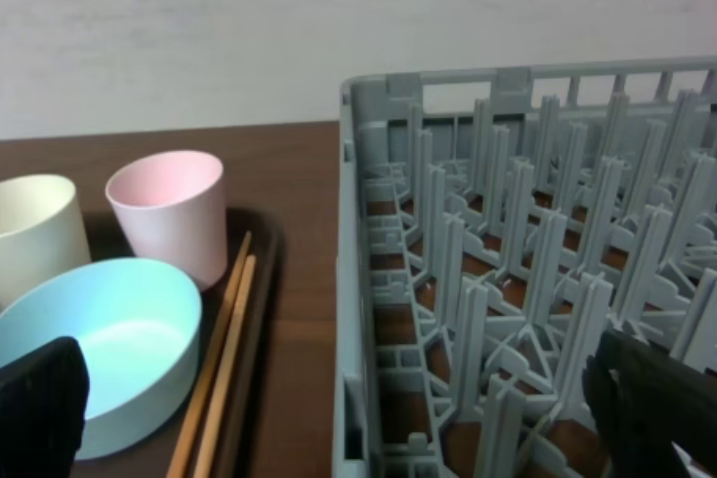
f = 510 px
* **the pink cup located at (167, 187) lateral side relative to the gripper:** left
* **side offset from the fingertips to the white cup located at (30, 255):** left: 18.3 centimetres
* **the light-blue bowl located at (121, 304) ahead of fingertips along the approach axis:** 20.1 centimetres
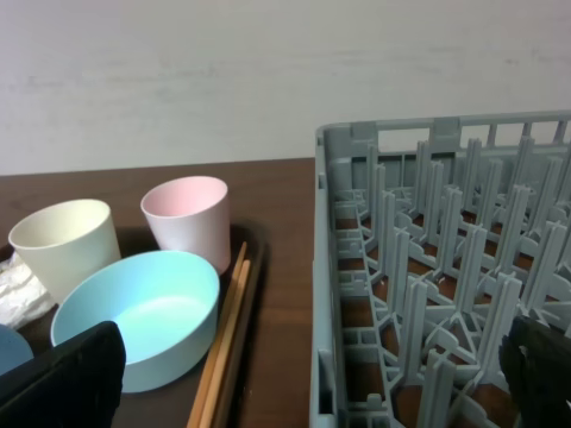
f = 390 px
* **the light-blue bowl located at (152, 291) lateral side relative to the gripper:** left
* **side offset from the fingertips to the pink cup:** left: 9.1 centimetres
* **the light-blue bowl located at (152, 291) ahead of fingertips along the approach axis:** 20.3 centimetres
